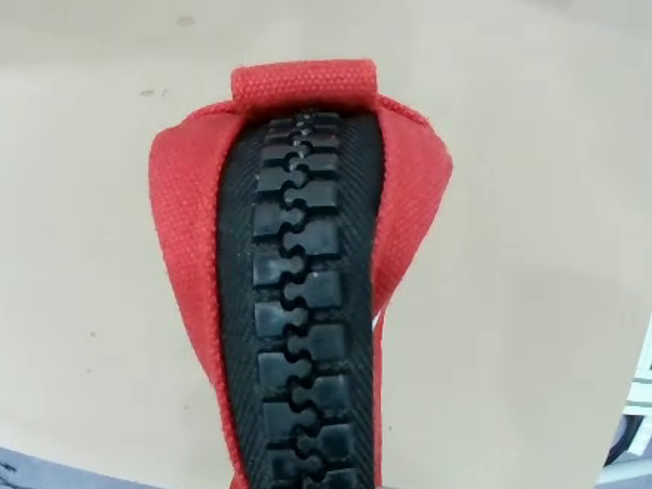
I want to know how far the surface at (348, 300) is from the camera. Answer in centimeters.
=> 7.8
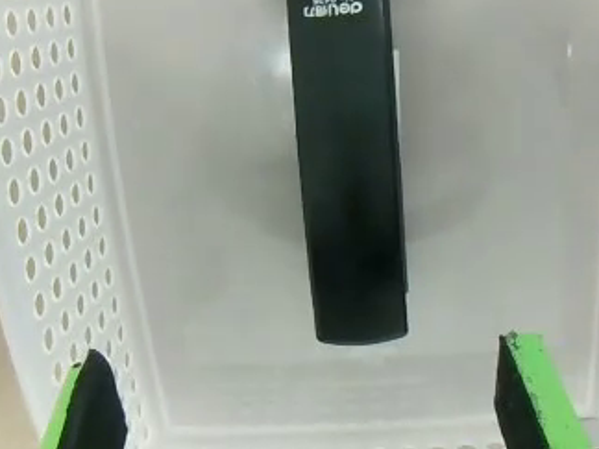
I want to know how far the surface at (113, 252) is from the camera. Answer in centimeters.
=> 24.5
